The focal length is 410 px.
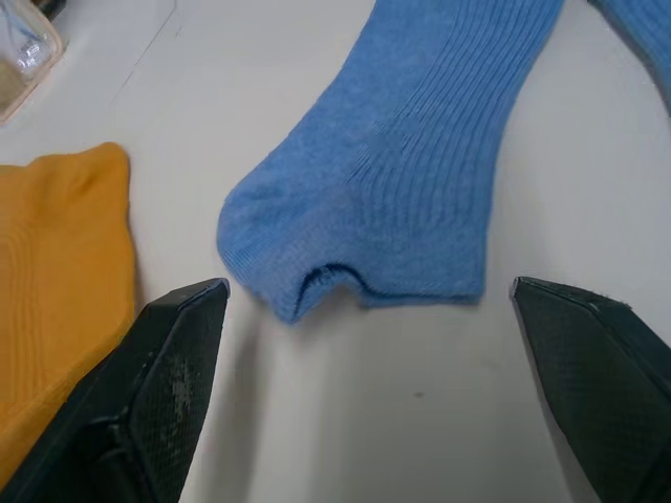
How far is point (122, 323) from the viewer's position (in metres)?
0.129

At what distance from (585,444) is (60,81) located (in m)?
0.387

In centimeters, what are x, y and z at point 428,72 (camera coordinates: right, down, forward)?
(3.2, -6.4, 14.8)

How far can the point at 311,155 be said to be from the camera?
14.9cm

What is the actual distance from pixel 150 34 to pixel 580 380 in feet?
1.103

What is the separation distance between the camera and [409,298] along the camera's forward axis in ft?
0.354

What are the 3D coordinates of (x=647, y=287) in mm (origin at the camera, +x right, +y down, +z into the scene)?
(68, 8, 90)

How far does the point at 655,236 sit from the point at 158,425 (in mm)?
110

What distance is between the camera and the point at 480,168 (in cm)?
11.9

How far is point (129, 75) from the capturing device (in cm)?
26.7

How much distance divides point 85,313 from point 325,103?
0.385 feet

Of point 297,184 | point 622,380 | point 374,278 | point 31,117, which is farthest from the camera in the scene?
point 31,117

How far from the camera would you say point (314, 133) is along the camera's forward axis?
0.156 m

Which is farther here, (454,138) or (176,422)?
(454,138)

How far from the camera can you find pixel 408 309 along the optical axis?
0.107 meters

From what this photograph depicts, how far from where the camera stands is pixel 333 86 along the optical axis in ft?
0.552

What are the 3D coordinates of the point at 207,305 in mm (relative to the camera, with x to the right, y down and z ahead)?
(-28, 11, 88)

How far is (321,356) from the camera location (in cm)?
10.9

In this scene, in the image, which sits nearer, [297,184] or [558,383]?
[558,383]

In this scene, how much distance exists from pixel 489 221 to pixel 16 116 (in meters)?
0.352

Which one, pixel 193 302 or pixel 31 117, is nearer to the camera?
pixel 193 302

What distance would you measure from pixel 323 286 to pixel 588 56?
113 mm

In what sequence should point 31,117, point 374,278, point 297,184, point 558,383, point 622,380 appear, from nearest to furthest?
point 622,380
point 558,383
point 374,278
point 297,184
point 31,117
